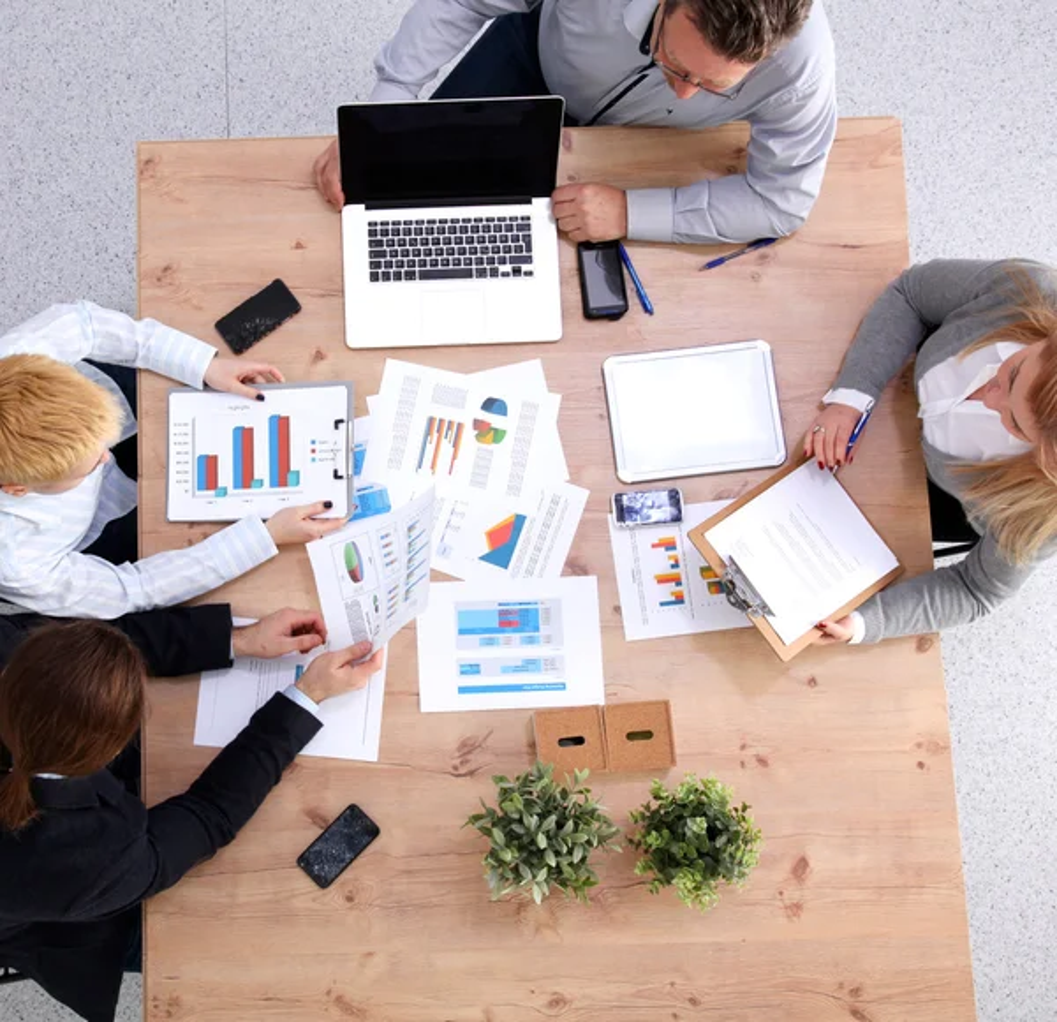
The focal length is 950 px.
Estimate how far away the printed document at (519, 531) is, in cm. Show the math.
Edges: (433, 532), (577, 530)
Actual size ≈ 20.4 cm
Size in pixels = √((577 - 433)² + (532 - 530)²) = 144 px
Depth = focal length × actual size / size in pixels = 950 × 20.4 / 144 = 134.6 cm
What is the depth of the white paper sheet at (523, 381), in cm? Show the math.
Edges: (476, 372), (567, 480)
Actual size ≈ 20.7 cm
Size in pixels = √((567 - 476)² + (480 - 372)²) = 141 px
Depth = focal length × actual size / size in pixels = 950 × 20.7 / 141 = 139.5 cm
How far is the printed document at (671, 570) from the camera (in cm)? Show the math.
Edges: (685, 504), (703, 633)
Actual size ≈ 18.3 cm
Size in pixels = √((703 - 685)² + (633 - 504)²) = 130 px
Depth = focal length × actual size / size in pixels = 950 × 18.3 / 130 = 133.7 cm
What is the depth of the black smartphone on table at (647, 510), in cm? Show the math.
Edges: (612, 511), (682, 505)
Actual size ≈ 9.9 cm
Size in pixels = √((682 - 612)² + (511 - 505)²) = 70 px
Depth = focal length × actual size / size in pixels = 950 × 9.9 / 70 = 134.4 cm
